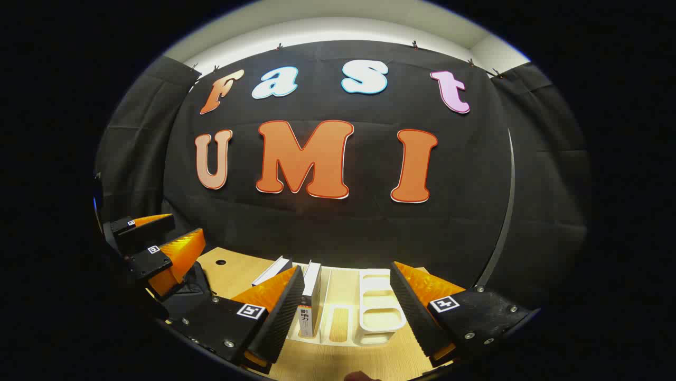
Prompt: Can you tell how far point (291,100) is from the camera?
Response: roughly 547 millimeters

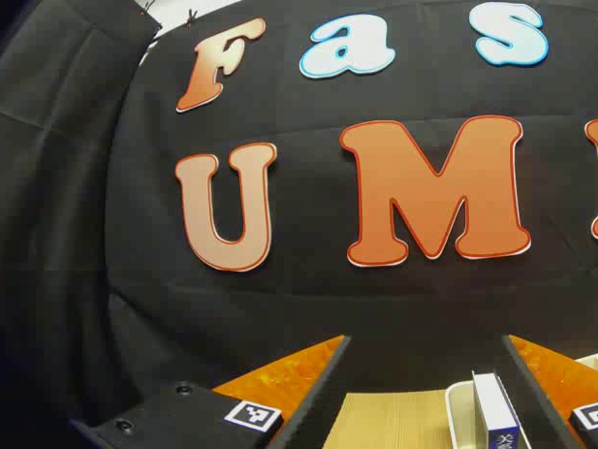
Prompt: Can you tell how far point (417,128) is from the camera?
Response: roughly 541 millimeters

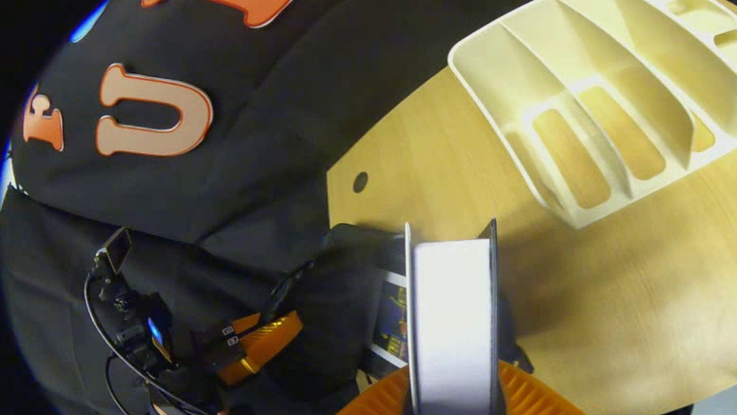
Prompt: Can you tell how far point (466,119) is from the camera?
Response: roughly 509 millimeters

